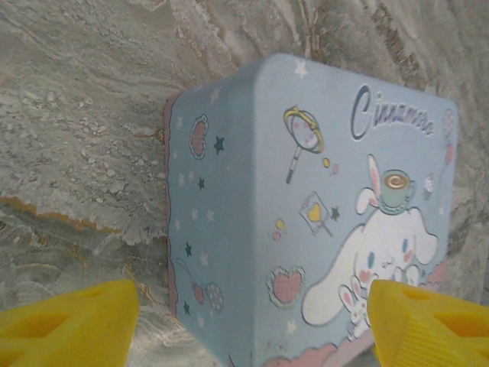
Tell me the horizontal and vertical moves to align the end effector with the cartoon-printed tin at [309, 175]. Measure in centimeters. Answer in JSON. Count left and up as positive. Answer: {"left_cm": -2.0, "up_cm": 2.8}
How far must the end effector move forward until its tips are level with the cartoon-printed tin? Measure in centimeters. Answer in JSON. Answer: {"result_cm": 2.9}
